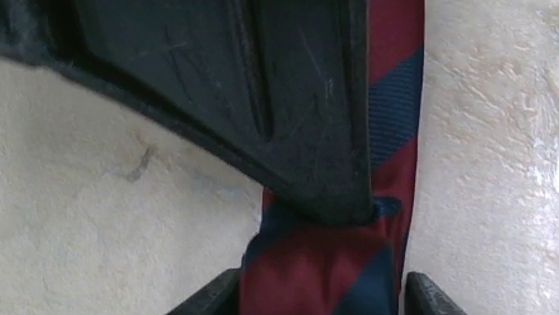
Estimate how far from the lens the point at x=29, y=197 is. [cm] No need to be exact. 17
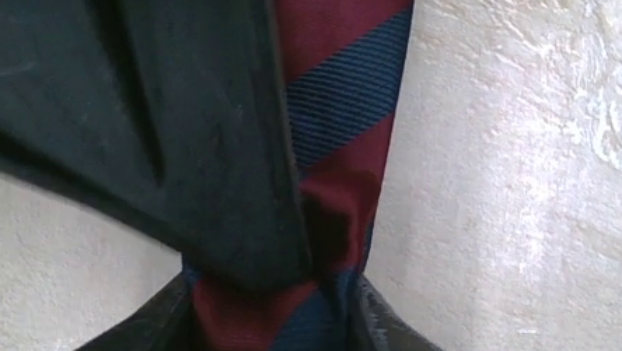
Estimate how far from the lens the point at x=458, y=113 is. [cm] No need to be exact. 16
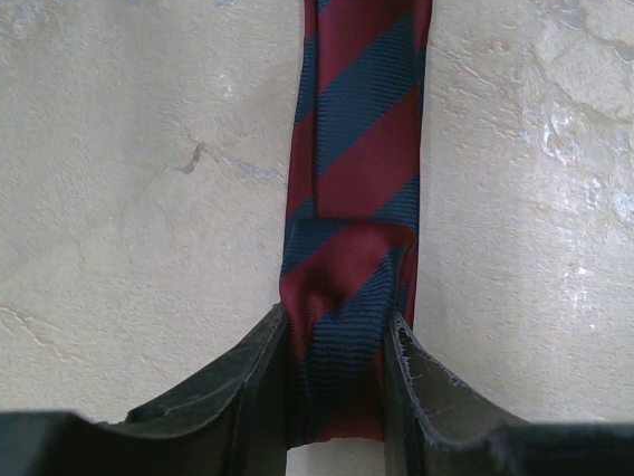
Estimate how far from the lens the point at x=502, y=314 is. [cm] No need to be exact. 15
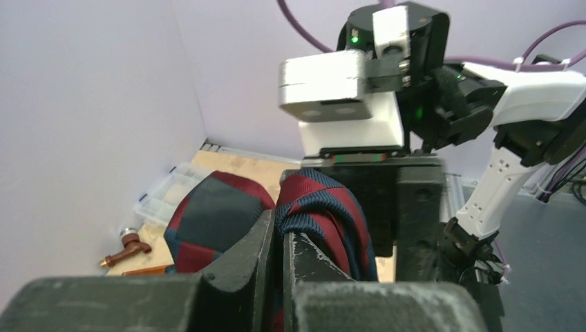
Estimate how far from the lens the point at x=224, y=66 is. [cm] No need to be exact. 85
